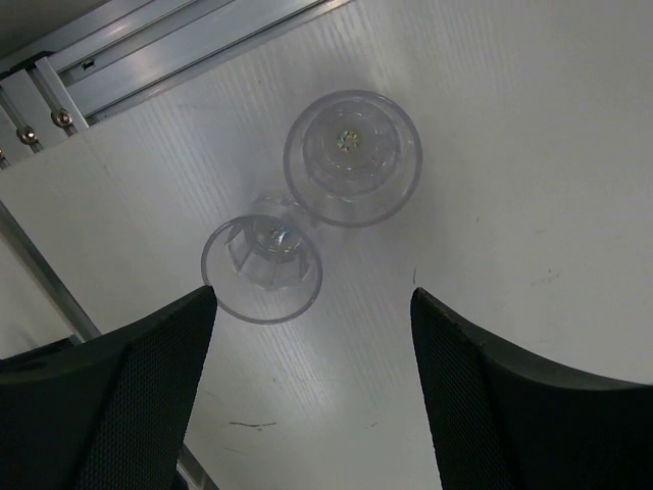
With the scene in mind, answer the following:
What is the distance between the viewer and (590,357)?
30.6cm

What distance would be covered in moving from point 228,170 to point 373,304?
13.9cm

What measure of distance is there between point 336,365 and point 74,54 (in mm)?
282

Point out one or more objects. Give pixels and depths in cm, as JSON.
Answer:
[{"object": "aluminium rail", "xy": [153, 57], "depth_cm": 24.8}]

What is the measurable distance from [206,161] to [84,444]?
210 mm

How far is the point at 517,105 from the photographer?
0.24 m

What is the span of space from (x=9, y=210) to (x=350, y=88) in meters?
0.25

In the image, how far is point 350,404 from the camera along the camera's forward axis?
33.5cm

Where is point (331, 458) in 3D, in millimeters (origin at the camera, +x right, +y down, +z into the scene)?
(4, 191, 362)

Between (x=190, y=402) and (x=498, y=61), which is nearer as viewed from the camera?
(x=190, y=402)

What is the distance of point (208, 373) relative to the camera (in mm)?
327

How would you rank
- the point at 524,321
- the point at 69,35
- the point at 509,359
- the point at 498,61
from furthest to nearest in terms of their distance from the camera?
the point at 524,321 > the point at 69,35 > the point at 498,61 > the point at 509,359

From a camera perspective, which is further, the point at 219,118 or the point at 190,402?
the point at 219,118

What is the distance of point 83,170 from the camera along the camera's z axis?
10.31 inches

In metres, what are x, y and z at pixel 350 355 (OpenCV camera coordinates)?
(0.019, 0.084, 0.314)

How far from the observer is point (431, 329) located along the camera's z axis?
118 mm

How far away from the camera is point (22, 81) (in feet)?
0.85

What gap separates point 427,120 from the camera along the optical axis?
0.794ft
